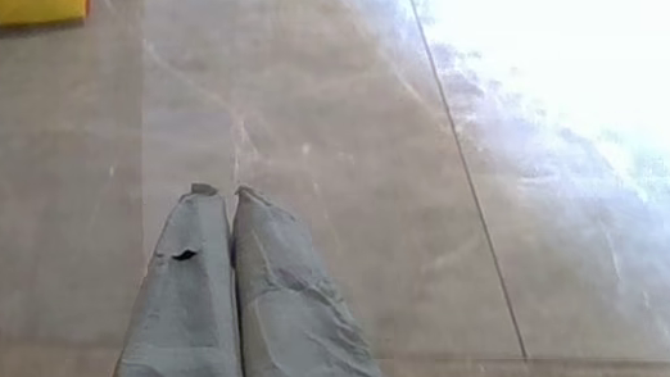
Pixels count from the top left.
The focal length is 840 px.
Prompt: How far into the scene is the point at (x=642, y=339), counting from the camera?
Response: about 3.4 feet

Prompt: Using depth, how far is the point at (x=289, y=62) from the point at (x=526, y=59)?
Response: about 1.3 feet

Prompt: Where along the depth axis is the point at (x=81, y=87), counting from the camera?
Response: about 4.1 feet

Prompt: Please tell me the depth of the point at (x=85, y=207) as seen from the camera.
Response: about 3.5 feet

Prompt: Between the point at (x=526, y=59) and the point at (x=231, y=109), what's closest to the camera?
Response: the point at (x=231, y=109)

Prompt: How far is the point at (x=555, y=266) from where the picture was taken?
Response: about 3.6 feet

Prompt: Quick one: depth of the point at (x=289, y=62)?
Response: about 4.5 feet

